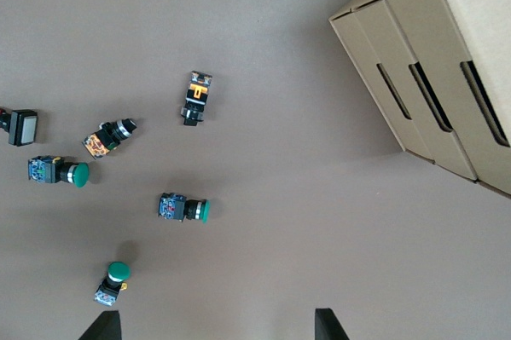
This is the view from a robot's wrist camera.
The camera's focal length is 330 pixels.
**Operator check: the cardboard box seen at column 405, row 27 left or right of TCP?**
Right!

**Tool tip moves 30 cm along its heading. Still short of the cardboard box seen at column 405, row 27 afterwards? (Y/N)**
N.

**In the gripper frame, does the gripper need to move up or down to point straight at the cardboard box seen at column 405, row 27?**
Up.

